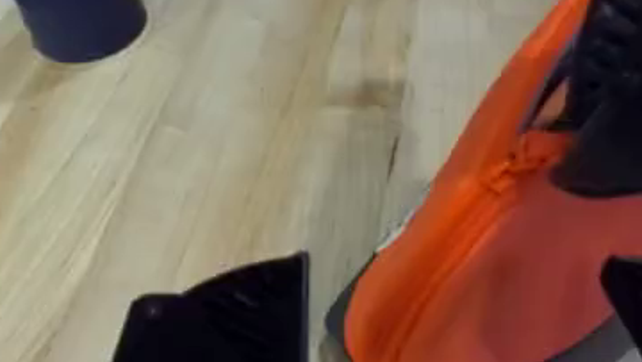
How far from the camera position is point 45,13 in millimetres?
387

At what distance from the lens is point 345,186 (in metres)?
0.336

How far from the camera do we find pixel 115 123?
37.6 cm

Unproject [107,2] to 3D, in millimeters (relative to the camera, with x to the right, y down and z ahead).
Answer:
(-128, -107, 395)

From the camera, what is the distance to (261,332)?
148mm

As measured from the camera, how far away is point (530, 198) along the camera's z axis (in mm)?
204

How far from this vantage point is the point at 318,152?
0.352 metres

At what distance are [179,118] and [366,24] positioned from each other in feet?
0.439

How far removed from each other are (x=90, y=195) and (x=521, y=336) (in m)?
0.230

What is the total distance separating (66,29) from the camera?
394 millimetres

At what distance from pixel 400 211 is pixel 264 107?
10.6cm

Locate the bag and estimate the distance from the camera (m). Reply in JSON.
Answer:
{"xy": [494, 284], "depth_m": 0.213}

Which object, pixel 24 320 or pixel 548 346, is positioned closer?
pixel 548 346

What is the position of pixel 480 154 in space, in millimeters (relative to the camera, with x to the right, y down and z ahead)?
(52, -9, 214)

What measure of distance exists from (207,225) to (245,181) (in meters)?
0.033

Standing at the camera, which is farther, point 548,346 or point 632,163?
point 548,346

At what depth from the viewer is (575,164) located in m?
0.160

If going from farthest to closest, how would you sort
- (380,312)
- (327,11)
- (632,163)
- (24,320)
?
(327,11) > (24,320) > (380,312) > (632,163)
